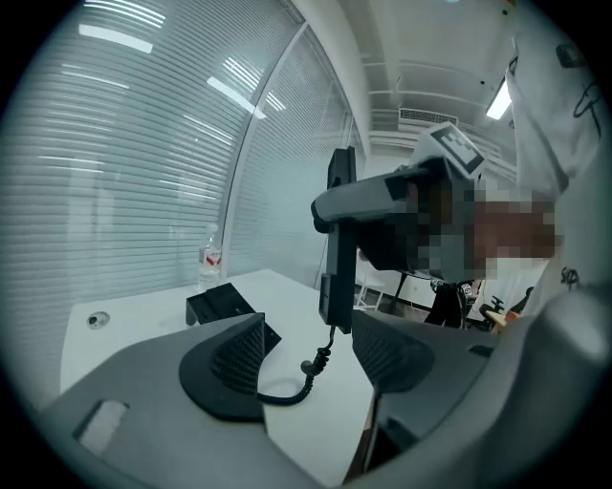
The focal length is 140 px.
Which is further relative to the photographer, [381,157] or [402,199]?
[381,157]

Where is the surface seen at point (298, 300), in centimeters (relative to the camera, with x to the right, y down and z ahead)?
(-3.1, 22.2, 53.9)

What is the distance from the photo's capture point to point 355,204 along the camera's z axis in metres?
0.10

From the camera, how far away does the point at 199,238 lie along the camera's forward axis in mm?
455

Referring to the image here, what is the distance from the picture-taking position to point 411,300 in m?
2.20

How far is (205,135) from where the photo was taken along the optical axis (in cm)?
35.5

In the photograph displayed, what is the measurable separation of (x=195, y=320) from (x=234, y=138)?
0.61 meters

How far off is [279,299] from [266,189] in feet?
1.63

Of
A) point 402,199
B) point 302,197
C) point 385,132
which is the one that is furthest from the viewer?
point 385,132

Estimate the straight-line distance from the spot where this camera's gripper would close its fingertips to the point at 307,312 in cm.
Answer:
40.6

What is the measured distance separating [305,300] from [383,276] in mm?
2260

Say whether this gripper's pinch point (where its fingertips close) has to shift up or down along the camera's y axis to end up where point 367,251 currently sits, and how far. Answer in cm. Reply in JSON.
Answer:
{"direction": "up", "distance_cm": 4.4}

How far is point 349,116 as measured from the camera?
1.21 m

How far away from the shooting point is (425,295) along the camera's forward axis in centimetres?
208.9

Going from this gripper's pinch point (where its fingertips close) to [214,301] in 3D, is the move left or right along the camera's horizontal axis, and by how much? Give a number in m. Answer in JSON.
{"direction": "left", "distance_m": 0.208}

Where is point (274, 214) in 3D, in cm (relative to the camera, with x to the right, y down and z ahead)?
(-16.9, -15.5, 74.8)

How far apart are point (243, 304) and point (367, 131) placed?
8.997 feet

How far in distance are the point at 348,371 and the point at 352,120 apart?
199.5cm

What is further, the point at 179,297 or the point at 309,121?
the point at 309,121

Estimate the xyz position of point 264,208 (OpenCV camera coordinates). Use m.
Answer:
(-0.206, -0.170, 0.676)

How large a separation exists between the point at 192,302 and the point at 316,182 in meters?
1.02

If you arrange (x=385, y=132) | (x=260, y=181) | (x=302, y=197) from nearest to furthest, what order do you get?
(x=260, y=181)
(x=302, y=197)
(x=385, y=132)

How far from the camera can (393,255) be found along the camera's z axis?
143mm

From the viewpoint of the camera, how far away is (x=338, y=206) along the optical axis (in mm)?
104

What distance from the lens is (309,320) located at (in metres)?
0.43

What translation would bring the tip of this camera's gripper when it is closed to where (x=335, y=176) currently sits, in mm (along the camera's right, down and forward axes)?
(19, -119, 21)
